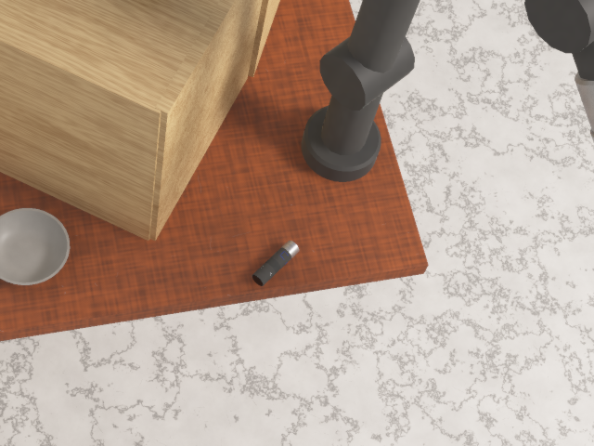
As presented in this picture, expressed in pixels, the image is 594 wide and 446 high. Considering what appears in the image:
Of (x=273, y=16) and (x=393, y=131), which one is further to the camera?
(x=393, y=131)

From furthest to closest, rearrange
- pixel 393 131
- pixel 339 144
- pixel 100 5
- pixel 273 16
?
pixel 393 131 → pixel 273 16 → pixel 339 144 → pixel 100 5

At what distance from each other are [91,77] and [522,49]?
164.9 centimetres

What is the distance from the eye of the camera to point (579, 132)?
2712mm

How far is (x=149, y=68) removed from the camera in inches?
52.06

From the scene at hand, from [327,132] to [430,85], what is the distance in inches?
45.97

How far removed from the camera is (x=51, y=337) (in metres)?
2.35

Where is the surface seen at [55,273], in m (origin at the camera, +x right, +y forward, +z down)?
(-0.276, 1.491, 0.058)

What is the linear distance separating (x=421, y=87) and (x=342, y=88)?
126.4cm

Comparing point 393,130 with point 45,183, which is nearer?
point 45,183

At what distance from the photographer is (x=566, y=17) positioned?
113.5 centimetres

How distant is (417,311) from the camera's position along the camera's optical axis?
97.32 inches

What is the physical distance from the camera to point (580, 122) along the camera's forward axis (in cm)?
272.4

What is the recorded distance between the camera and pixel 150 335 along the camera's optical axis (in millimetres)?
2375

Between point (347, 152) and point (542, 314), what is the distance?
1029mm

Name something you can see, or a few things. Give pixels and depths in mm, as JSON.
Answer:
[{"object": "battery", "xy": [275, 263], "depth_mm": 1542}]

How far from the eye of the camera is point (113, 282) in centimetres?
152.2

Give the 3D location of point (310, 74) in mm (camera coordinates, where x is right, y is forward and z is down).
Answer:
(17, 1693, -192)
